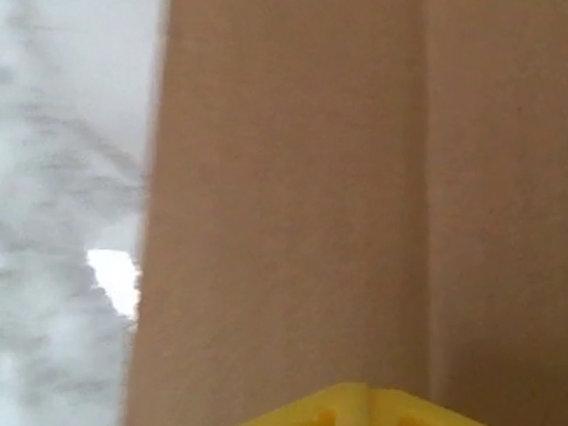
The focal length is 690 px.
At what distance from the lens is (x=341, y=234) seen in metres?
0.138

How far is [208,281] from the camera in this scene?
0.481ft

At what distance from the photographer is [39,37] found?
0.169 meters

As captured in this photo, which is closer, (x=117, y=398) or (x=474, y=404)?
(x=474, y=404)

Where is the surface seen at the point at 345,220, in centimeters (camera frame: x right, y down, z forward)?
(1.2, 0.1, 13.8)

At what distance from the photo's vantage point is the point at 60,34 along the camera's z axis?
6.60 inches

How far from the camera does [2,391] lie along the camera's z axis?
0.165 meters

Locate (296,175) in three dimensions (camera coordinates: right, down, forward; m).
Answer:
(0.003, -0.008, 0.143)

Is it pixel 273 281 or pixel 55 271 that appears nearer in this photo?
pixel 273 281

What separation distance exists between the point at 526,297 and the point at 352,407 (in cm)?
5.7

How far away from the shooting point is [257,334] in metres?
0.142

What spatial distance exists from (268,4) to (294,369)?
77mm

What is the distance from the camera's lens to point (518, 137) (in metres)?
0.130

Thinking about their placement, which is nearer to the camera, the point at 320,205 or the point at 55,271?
the point at 320,205

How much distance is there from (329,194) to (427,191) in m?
0.020

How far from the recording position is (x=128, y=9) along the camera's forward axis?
16.3 centimetres

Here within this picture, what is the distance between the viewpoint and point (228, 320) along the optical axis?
0.144 meters

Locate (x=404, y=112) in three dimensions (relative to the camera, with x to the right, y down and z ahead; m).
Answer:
(0.024, -0.020, 0.137)

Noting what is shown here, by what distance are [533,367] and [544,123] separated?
0.152ft
